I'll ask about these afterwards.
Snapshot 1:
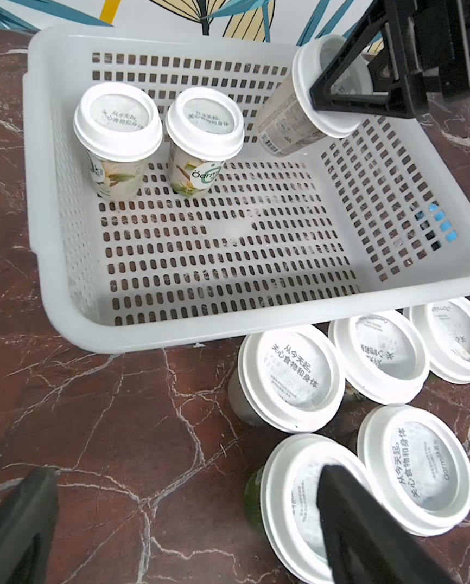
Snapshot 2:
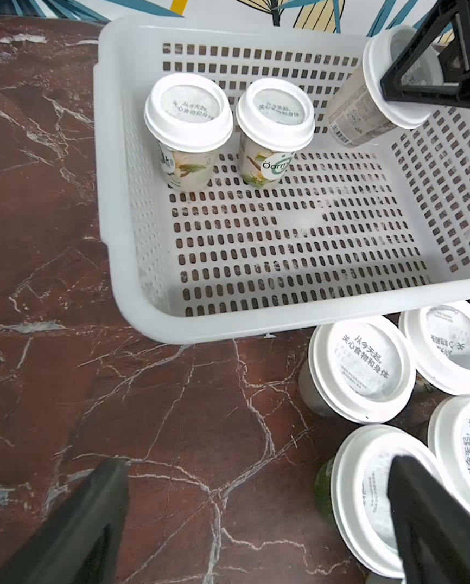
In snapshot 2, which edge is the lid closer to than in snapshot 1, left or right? right
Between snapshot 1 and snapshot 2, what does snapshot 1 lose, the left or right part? left
